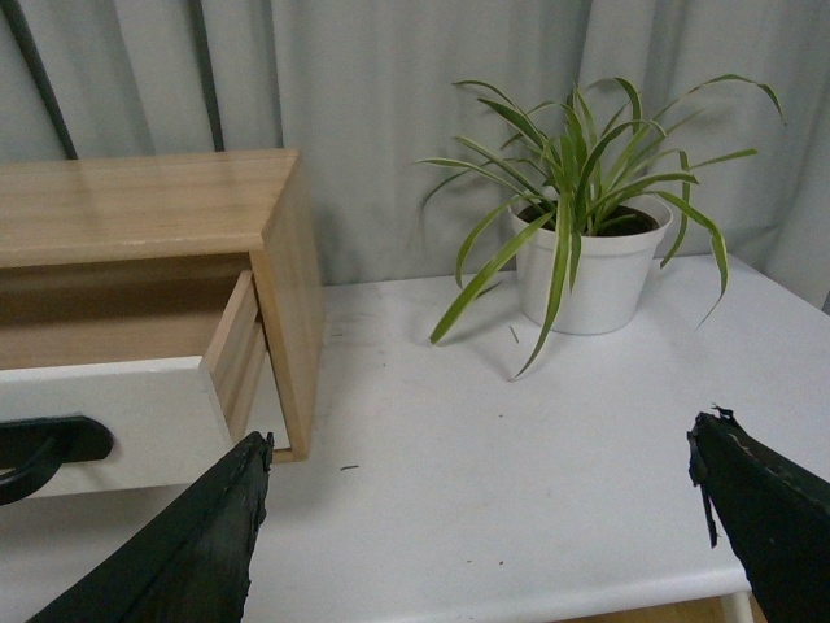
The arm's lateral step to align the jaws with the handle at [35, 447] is 18.3 cm to the left.
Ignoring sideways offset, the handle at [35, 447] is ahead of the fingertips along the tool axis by 9.8 cm.
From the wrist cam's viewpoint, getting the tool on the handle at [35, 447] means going down.
